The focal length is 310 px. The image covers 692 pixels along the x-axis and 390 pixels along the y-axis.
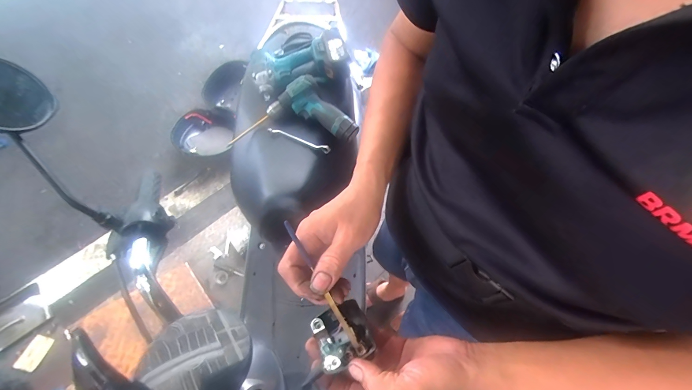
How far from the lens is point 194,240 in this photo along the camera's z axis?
1.365 metres

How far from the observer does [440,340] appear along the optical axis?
31.2cm

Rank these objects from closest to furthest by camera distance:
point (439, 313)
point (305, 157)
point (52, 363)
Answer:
point (439, 313) → point (305, 157) → point (52, 363)

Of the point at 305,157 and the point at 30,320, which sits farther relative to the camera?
the point at 30,320

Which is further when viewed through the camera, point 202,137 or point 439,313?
point 202,137

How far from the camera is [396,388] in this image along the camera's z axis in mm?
261

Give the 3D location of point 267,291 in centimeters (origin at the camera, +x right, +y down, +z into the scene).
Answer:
(-25.5, 31.5, 100.3)

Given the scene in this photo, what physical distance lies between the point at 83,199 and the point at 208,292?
90.3cm

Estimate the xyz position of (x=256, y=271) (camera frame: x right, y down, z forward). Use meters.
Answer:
(-0.296, 0.255, 1.022)

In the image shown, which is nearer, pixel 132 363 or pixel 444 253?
pixel 444 253

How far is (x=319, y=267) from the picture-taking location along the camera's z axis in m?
0.286

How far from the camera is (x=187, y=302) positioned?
1201mm

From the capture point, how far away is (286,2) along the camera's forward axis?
1.021 metres

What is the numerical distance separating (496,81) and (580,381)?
26.1cm

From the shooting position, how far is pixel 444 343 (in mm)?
307

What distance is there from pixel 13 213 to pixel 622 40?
1988 millimetres

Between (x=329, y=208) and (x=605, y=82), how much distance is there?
0.744 feet

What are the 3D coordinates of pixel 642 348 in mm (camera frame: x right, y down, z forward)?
(247, 127, 256)

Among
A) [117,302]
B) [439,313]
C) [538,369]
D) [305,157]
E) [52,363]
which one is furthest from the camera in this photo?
[117,302]

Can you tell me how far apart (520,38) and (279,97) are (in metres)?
0.652

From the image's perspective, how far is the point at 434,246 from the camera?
32.5 centimetres

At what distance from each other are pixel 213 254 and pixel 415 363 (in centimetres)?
124.9

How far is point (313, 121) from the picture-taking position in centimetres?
74.7
